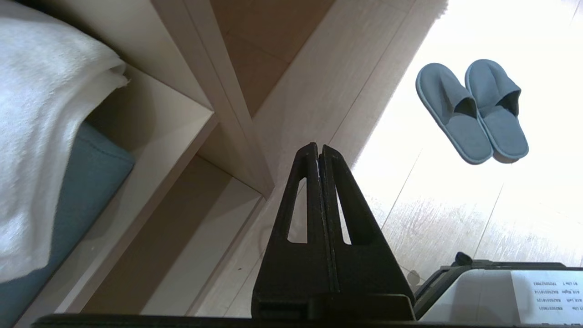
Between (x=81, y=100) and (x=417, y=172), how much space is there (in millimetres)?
659

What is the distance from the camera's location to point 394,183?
0.681 metres

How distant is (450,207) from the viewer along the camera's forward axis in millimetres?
663

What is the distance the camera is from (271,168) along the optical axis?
0.698 m

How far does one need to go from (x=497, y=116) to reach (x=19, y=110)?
0.848m

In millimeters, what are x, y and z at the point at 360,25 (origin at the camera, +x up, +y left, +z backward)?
(387, -187, -805)

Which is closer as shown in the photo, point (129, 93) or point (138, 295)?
point (129, 93)

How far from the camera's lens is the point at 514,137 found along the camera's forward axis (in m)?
0.687

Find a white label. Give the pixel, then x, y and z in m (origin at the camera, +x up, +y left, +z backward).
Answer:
[546,296], at (-0.169, -0.330, -0.379)

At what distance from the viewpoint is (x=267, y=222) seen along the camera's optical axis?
661mm

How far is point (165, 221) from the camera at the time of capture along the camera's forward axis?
1.933 ft

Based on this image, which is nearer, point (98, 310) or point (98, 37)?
point (98, 37)

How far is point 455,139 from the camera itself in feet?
2.298

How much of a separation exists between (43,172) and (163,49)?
10.6 centimetres

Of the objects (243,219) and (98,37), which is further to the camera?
(243,219)

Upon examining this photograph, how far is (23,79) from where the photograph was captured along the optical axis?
173mm

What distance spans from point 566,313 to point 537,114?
536 millimetres

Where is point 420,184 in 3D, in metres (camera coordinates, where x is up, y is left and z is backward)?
(-0.040, -0.295, -0.679)
